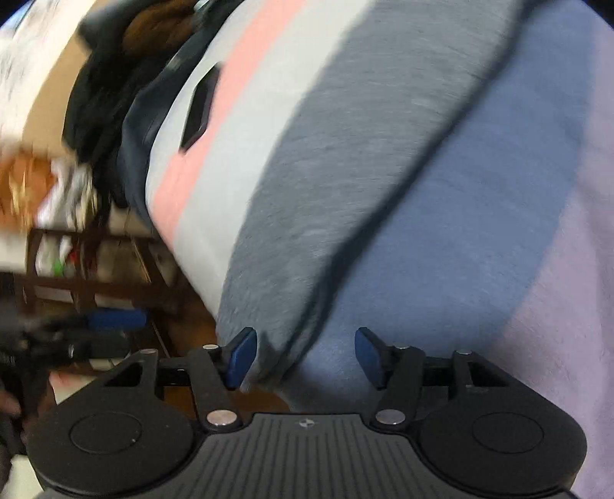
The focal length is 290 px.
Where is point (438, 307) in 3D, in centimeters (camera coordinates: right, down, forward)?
(6.7, 2.0, 13.6)

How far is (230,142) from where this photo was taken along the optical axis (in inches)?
11.22

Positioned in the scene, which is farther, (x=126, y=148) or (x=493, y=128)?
(x=126, y=148)

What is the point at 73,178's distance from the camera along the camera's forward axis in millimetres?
795

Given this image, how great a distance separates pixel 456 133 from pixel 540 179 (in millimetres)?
56

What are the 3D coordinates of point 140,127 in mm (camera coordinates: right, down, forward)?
(-345, -290, 466)

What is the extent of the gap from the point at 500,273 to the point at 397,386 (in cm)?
8.9

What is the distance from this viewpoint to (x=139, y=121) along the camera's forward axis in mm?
459

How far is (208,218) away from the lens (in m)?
0.29

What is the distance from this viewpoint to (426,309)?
0.14m

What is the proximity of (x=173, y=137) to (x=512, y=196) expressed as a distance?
492mm

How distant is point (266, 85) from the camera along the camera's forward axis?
26.5cm

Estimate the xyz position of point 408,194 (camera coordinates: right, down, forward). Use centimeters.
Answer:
(5.7, -4.2, 15.3)

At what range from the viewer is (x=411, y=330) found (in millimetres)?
142

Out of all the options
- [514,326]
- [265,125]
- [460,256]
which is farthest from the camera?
[265,125]

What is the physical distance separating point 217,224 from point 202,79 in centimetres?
31.4

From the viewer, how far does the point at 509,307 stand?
111 mm

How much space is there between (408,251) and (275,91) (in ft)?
0.72

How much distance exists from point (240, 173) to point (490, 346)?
252 mm

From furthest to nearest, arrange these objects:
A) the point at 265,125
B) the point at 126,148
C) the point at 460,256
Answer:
1. the point at 126,148
2. the point at 265,125
3. the point at 460,256

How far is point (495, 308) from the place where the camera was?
11.6 cm

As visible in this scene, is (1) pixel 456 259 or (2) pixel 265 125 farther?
(2) pixel 265 125

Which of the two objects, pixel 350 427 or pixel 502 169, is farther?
pixel 502 169
